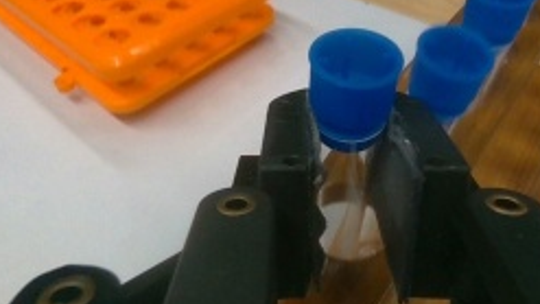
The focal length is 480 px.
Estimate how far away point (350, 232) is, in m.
0.09
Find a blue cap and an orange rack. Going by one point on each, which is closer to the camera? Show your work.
Blue cap: at (357, 57), depth ≈ 7.2 cm
Orange rack: at (127, 1), depth ≈ 27.2 cm
Compare the depths: 7.2 < 27.2
Answer: blue cap
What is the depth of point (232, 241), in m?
0.06
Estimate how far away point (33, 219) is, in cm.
21.9
